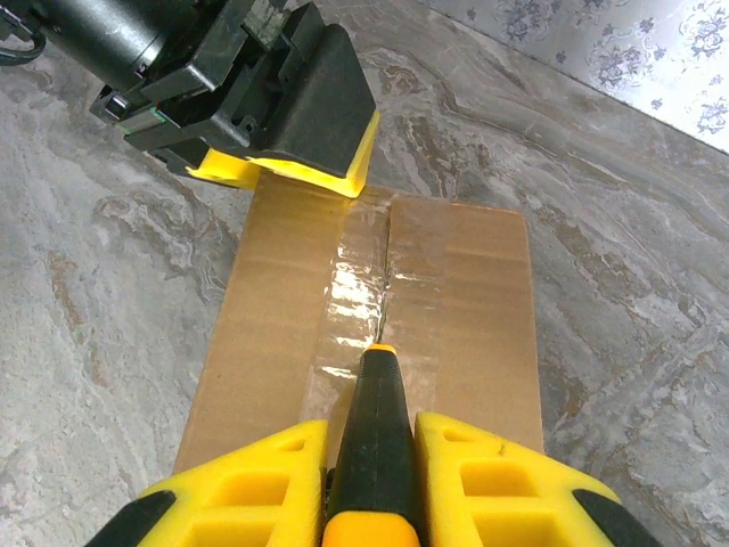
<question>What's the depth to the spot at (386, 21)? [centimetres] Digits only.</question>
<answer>52.4</answer>
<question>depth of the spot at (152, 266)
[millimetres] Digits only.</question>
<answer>359</answer>
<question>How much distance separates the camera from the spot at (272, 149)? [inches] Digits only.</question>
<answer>6.0</answer>
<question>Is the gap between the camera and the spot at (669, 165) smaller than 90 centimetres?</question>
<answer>Yep.</answer>
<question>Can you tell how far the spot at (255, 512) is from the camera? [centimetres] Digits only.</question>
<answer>6.2</answer>
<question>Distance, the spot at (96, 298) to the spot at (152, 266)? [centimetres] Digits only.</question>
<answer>4.7</answer>
